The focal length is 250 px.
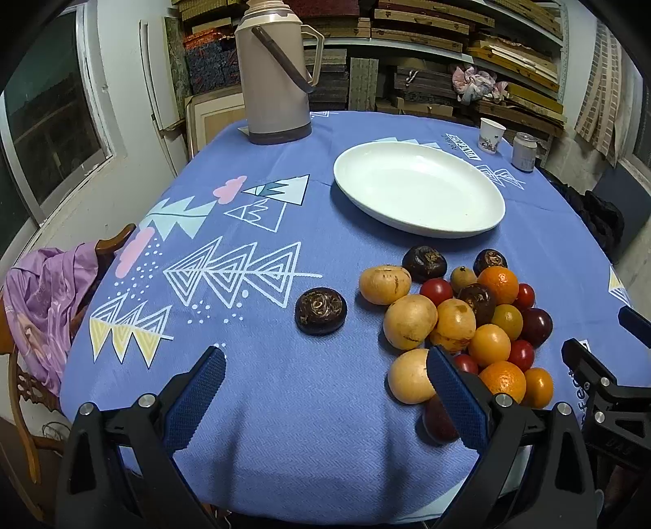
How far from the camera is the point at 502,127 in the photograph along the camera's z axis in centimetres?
43.4

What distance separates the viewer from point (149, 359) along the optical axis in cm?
18.9

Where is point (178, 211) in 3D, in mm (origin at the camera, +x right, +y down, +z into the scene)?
(-236, -104, 340)

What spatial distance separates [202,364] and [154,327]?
0.581ft

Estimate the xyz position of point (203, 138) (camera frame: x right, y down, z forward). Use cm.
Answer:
(-79.4, -89.3, 129.1)

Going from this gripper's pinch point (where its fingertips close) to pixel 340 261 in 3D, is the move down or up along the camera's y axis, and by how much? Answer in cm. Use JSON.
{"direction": "up", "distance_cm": 5.2}

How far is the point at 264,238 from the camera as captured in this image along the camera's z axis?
0.293m

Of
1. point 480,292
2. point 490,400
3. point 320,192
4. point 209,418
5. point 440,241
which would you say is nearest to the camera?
point 490,400

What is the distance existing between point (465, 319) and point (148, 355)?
11.18 inches

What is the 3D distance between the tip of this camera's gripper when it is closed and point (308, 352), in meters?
0.076

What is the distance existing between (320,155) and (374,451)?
0.468m

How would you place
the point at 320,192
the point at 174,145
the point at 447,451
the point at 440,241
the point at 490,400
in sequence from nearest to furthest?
the point at 490,400
the point at 447,451
the point at 440,241
the point at 320,192
the point at 174,145

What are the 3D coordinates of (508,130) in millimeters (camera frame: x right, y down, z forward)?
(1121, -904, 1034)

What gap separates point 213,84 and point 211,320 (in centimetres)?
167.7

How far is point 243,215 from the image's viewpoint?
1.071 ft

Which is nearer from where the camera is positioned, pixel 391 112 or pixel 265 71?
pixel 265 71

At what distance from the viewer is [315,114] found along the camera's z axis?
2.056 ft

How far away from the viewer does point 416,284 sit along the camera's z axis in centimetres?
24.1

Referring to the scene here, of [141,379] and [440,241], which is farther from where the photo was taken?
[440,241]

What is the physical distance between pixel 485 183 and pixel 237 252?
0.385 m

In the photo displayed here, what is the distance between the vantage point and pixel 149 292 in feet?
0.786

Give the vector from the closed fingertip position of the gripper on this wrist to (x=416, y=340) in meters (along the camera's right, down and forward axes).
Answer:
(0.067, 0.012, 0.043)

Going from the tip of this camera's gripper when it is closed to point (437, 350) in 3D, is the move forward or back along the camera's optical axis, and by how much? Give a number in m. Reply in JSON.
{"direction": "back", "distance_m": 0.034}

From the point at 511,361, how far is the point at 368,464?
5.56 inches

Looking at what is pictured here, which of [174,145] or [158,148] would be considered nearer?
[158,148]

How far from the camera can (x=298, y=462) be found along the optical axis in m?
0.140

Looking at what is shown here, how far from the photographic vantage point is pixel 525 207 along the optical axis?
1.098 feet
